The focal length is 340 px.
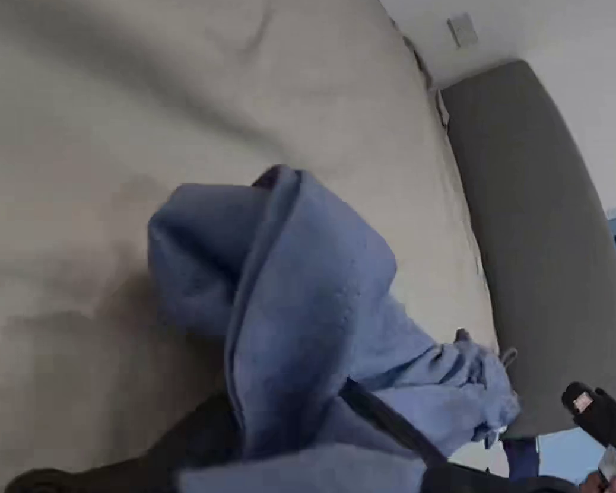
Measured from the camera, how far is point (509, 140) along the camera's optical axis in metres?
1.15

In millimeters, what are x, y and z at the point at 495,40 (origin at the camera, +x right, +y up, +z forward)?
(851, 902, 1168)

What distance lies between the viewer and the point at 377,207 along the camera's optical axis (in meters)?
0.32

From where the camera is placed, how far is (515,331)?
37.81 inches

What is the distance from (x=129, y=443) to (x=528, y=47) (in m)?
1.81

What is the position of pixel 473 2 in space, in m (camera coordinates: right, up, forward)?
(0.682, 0.968, 1.015)

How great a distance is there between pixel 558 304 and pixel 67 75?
4.037 ft

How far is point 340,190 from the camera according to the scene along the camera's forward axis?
255 millimetres

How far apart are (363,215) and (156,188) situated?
0.19 meters

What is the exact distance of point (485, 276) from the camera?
107.9 centimetres

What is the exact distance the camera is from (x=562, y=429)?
764 mm

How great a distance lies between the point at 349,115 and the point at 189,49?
0.21 m

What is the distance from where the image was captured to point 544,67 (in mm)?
1184

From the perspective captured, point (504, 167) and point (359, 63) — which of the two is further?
point (504, 167)

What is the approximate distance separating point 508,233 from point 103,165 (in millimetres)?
1249

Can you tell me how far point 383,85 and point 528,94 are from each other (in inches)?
43.46

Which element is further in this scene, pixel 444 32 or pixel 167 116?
pixel 444 32

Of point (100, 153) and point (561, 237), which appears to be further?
point (561, 237)

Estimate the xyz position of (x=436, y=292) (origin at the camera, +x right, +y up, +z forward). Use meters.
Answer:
(0.177, -0.065, 0.443)

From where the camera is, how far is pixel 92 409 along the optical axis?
8.0 centimetres

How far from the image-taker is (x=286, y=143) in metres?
0.20

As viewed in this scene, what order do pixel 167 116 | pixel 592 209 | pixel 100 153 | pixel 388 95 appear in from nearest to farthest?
pixel 100 153, pixel 167 116, pixel 388 95, pixel 592 209

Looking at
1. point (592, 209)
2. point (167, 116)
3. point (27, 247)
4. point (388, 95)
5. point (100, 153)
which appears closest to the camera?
point (27, 247)
